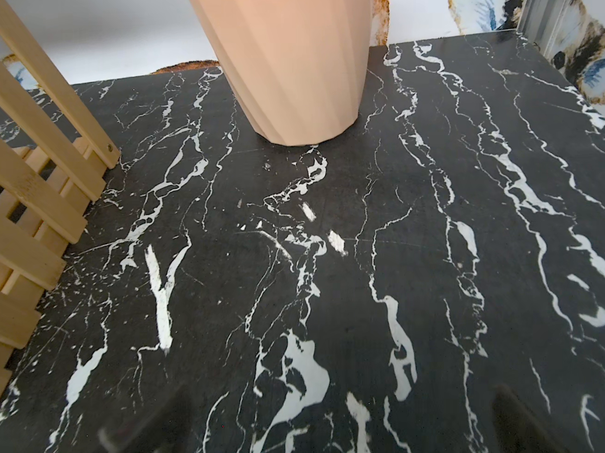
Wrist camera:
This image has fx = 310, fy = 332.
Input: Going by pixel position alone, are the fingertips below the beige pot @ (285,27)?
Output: Yes.
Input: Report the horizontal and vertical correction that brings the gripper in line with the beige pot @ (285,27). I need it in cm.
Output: The offset is 3.7 centimeters to the left and 10.2 centimeters up.
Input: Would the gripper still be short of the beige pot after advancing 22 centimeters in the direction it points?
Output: No
